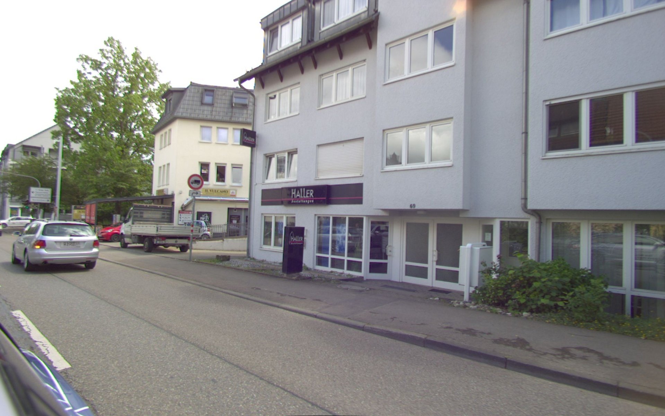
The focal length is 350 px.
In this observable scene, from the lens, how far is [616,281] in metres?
6.60

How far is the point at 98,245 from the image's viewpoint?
1033 centimetres

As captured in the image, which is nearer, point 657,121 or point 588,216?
point 588,216

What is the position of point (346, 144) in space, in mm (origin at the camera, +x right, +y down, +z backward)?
(685, -2114, -12129)

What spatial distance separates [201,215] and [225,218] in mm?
1837

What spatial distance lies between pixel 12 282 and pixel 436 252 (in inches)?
429

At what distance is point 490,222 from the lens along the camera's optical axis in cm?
915

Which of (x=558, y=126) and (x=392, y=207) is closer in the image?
(x=558, y=126)

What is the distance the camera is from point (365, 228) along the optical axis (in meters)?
11.5

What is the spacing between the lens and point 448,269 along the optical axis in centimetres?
1025

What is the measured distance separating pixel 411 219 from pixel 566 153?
4.69 meters

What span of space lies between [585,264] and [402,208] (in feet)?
14.3

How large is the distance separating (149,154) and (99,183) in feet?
21.6

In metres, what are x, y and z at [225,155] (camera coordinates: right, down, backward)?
(-8.06, -3.93, -27.40)

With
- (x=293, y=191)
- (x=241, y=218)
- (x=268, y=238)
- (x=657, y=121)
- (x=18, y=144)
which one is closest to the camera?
(x=657, y=121)

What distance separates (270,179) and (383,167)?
6.06 m

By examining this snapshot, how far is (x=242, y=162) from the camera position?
2761cm

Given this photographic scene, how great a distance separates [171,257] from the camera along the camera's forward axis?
574 inches

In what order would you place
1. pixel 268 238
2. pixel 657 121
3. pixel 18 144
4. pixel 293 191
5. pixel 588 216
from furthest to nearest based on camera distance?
1. pixel 18 144
2. pixel 268 238
3. pixel 293 191
4. pixel 657 121
5. pixel 588 216

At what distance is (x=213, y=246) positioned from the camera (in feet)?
64.7

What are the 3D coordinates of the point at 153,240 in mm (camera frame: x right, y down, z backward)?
(-8527, 1575, -16942)

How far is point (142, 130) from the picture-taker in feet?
131

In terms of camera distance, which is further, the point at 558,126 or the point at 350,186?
the point at 350,186
